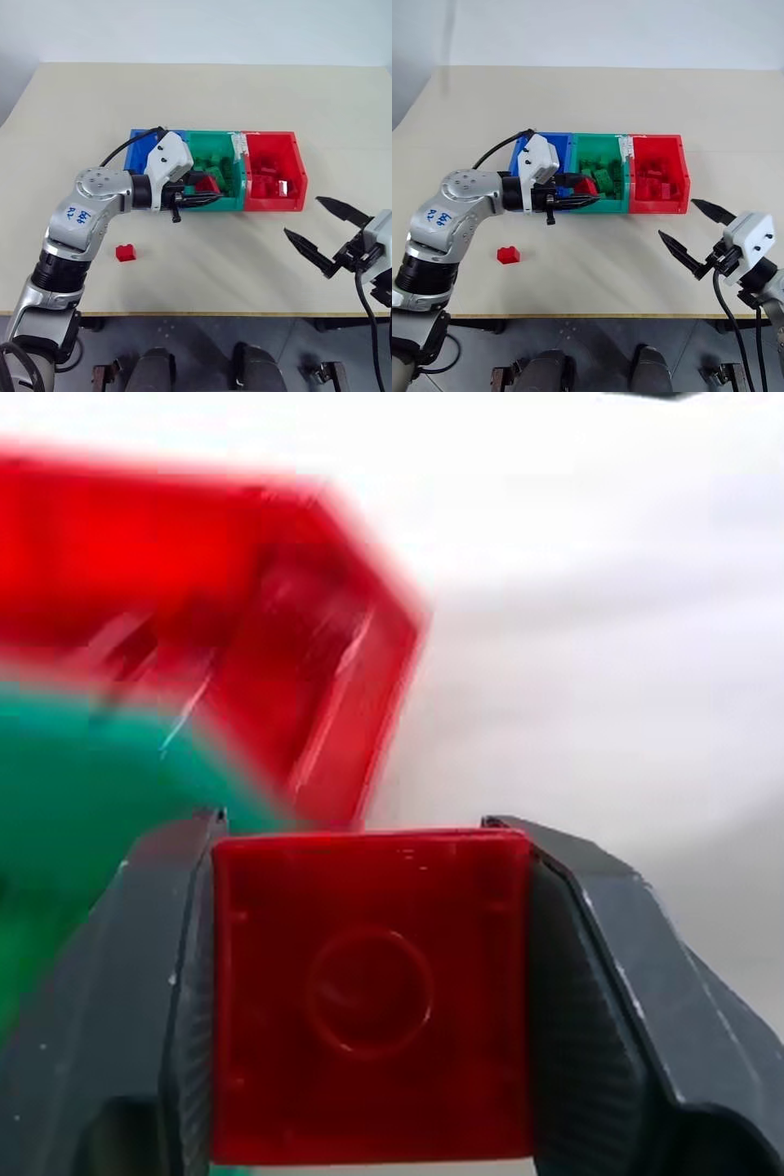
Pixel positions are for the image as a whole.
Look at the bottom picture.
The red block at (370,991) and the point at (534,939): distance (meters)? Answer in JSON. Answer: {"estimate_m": 0.017}
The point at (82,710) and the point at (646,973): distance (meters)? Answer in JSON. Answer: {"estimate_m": 0.154}
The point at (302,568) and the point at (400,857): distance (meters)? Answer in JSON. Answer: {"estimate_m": 0.217}
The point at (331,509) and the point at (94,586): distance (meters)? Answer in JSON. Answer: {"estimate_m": 0.094}
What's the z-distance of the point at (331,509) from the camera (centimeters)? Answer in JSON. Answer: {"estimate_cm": 27.6}
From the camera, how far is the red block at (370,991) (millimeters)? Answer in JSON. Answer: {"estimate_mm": 83}
